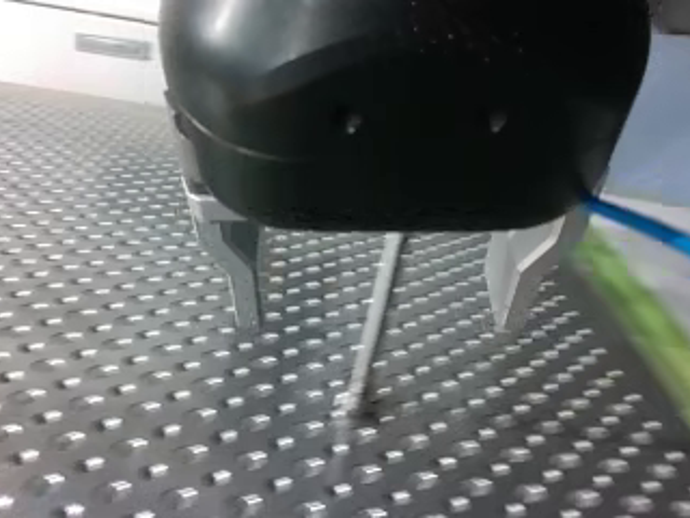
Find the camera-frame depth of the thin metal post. 24.5 centimeters.
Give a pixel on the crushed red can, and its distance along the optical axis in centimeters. I can't see the crushed red can here.
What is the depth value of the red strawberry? I don't see the red strawberry anywhere in the frame.
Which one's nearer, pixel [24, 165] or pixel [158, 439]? Pixel [158, 439].
